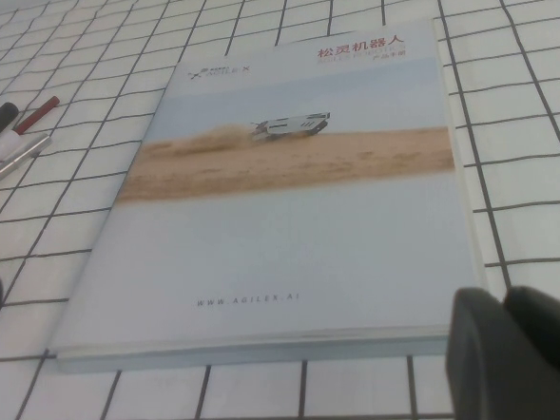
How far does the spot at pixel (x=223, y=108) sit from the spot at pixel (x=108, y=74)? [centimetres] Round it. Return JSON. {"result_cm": 19}
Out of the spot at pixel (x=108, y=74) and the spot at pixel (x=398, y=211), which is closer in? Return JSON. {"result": "spot at pixel (x=398, y=211)"}
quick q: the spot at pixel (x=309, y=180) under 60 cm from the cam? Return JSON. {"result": true}
